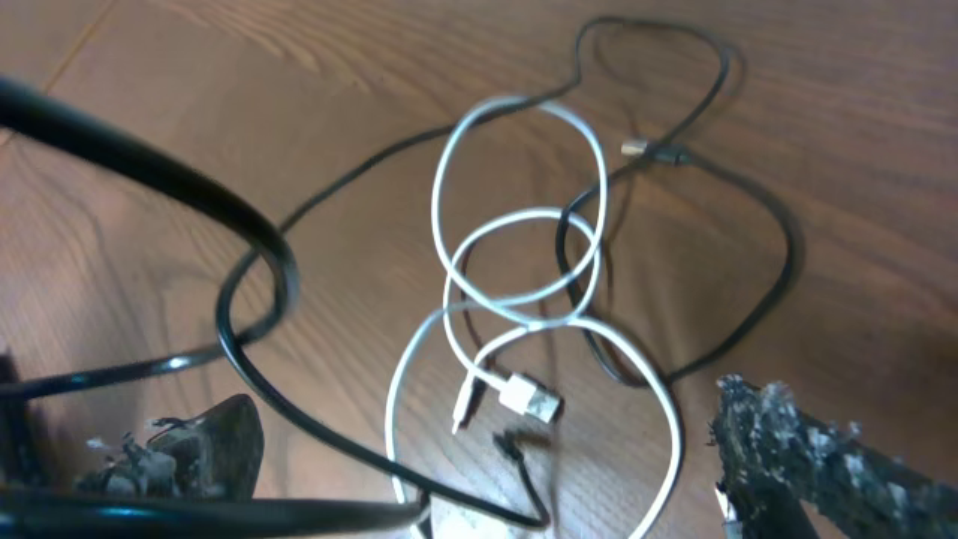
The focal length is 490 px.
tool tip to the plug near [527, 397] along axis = 4.5 inches.
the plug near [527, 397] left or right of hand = Right.
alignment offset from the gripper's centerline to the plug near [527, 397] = Right: 1.0 inches, down: 3.3 inches.
